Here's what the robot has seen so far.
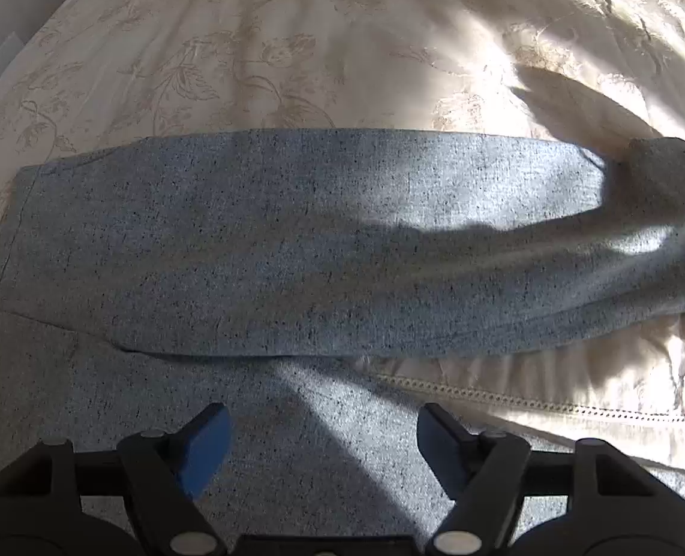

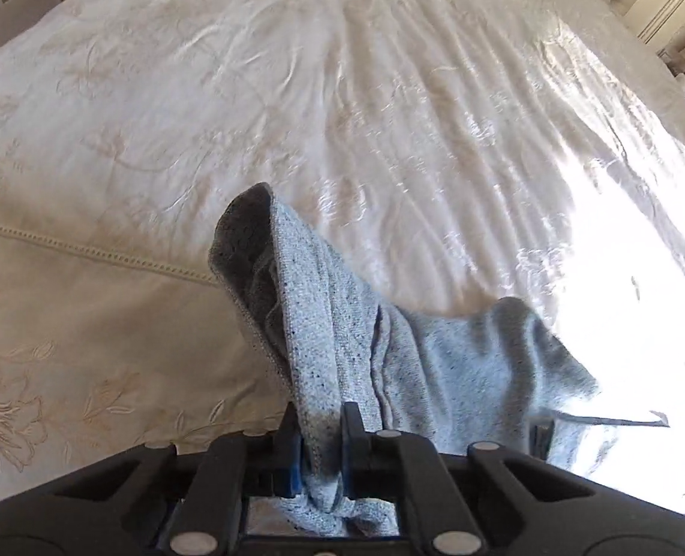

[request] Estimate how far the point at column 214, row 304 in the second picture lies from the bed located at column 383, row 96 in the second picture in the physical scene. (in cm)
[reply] Approximately 33.9 centimeters.
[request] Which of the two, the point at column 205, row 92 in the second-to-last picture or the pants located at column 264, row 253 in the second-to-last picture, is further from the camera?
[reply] The point at column 205, row 92 in the second-to-last picture.
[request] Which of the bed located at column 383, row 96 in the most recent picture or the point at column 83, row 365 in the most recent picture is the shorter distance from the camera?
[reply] The point at column 83, row 365 in the most recent picture.
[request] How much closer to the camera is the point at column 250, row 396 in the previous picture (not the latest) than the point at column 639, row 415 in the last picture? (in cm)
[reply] 14.9 centimeters.
